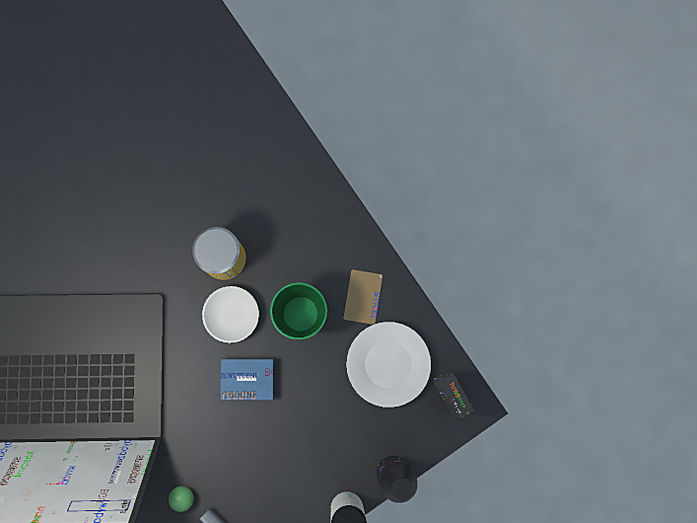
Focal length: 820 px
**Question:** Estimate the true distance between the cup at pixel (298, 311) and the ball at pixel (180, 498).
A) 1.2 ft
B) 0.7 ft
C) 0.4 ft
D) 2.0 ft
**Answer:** A

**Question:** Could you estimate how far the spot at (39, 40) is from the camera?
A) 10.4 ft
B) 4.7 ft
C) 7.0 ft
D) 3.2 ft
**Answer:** B

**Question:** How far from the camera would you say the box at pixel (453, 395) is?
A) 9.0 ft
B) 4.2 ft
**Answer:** B

